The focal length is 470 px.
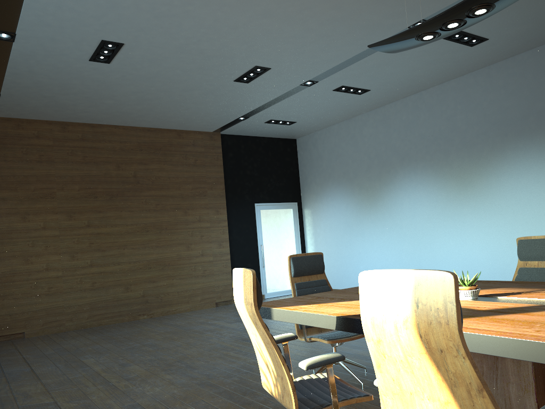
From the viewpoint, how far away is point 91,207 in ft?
28.2

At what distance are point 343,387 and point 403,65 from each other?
5708mm

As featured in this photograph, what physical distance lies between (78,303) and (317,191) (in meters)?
5.60

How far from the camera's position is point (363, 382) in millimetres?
4013

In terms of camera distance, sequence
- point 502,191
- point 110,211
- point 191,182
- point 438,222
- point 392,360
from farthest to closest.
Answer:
1. point 191,182
2. point 110,211
3. point 438,222
4. point 502,191
5. point 392,360

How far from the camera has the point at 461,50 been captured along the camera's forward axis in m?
6.63

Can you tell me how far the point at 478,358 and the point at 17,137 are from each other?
7992 mm

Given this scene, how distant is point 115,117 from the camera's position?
846 centimetres

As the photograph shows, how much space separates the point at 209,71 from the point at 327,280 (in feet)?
12.2

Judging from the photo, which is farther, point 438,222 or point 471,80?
point 438,222

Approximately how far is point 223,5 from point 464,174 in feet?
16.1

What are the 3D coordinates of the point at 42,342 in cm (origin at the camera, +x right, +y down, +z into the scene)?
(-356, 180, 732)

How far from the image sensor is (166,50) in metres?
5.81

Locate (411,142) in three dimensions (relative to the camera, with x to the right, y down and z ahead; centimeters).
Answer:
(254, -154, 864)

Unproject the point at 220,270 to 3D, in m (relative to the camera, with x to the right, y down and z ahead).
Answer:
(-1.10, 0.93, 9.97)

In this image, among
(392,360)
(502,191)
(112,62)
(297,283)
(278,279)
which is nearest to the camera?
(392,360)

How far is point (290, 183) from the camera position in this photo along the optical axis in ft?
37.0

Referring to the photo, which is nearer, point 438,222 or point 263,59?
point 263,59

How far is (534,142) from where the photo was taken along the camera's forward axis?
22.4 feet

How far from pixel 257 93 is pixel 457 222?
13.0 feet

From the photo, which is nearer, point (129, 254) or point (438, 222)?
point (438, 222)

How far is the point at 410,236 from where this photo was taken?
28.8 ft

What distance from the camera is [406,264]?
8872 millimetres
